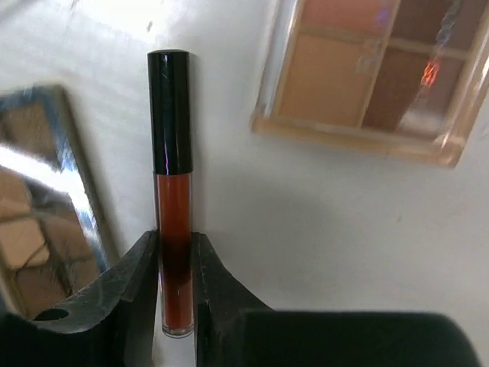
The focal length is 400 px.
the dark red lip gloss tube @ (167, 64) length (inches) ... 4.2
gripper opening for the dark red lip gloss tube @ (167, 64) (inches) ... 0.5
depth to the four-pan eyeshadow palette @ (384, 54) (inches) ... 4.9
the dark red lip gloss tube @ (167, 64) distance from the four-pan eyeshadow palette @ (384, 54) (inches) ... 2.7
